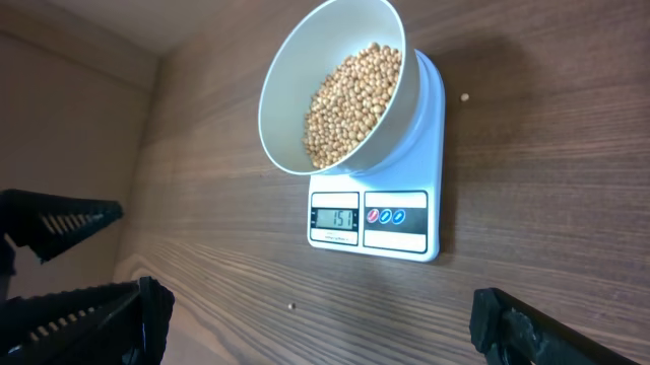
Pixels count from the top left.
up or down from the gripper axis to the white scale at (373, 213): down
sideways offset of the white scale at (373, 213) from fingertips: right by 4.9 centimeters
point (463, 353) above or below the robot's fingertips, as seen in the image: below
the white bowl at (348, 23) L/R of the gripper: right
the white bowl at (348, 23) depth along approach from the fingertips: 28.9 centimeters
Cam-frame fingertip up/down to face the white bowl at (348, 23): up
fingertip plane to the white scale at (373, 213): 21.0 centimeters
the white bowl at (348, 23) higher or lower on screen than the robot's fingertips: higher
